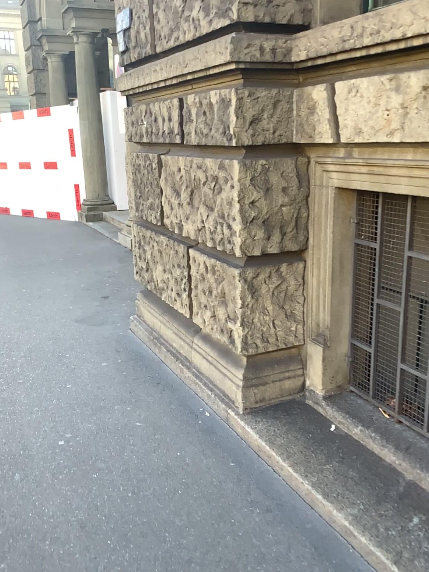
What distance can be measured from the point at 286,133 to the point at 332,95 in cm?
28

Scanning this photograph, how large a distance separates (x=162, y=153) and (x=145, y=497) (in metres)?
2.02

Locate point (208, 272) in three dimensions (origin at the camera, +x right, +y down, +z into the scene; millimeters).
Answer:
(-29, -76, 3151)

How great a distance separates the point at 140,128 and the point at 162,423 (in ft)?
6.20

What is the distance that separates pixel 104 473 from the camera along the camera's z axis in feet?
8.63

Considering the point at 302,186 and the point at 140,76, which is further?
the point at 140,76

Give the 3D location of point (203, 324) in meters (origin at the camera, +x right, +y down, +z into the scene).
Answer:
(-0.06, 0.22, 3.30)

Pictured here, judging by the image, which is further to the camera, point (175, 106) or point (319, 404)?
point (175, 106)

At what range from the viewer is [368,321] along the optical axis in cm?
278

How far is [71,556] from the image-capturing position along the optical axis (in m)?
2.13

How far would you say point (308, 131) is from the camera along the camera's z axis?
253cm

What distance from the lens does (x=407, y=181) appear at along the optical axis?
2.17 metres

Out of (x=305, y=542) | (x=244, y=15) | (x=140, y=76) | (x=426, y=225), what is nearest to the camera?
(x=305, y=542)

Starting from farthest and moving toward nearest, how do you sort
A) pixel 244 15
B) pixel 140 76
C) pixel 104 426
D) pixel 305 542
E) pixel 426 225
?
pixel 140 76 > pixel 104 426 > pixel 244 15 > pixel 426 225 > pixel 305 542

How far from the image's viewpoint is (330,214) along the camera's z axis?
2.70 metres

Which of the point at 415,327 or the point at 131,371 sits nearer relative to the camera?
the point at 415,327

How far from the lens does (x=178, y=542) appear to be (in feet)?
7.11

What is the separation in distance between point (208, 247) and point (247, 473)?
1160 millimetres

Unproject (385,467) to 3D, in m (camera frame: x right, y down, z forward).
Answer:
(0.69, 0.74, 2.35)

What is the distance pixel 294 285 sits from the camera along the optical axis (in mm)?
2873

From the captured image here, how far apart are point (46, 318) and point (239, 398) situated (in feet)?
8.07

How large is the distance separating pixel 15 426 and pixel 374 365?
1.89 metres

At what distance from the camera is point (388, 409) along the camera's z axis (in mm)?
2653
